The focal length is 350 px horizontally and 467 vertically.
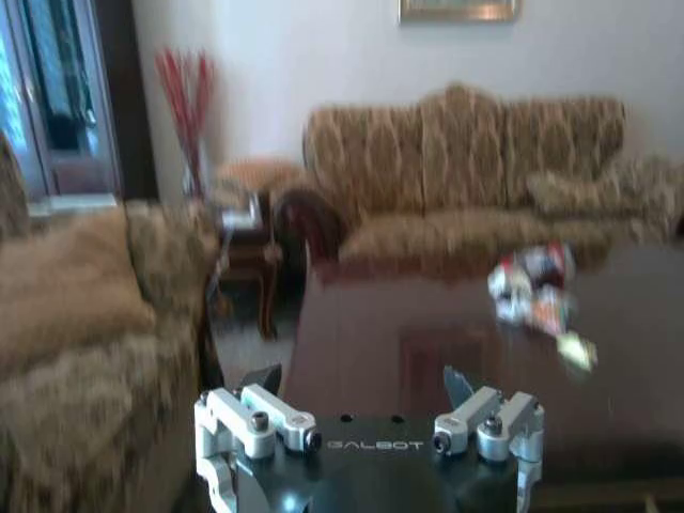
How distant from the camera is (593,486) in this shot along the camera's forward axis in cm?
54.2

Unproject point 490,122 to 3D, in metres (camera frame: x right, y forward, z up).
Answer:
(0.959, 2.296, 0.675)

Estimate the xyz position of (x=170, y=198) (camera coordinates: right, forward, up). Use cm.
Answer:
(-129.8, 255.8, 33.0)

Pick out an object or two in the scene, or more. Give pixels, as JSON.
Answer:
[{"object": "trash", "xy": [529, 294]}]

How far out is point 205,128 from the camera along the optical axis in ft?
8.390

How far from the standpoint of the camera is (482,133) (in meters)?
2.291

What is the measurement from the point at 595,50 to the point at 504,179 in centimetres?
106.6

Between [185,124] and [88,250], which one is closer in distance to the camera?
[88,250]

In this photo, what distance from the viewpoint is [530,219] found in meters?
1.958

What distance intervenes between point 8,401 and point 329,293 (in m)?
0.779

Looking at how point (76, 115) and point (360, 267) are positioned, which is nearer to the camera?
point (360, 267)

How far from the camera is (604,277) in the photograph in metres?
1.054

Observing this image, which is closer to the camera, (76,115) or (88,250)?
(88,250)

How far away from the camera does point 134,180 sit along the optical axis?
2.332 meters

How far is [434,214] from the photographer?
2267mm

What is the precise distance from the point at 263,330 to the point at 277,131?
3.944 feet

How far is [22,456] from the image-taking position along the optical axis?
0.584 m

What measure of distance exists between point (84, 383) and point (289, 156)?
1954mm
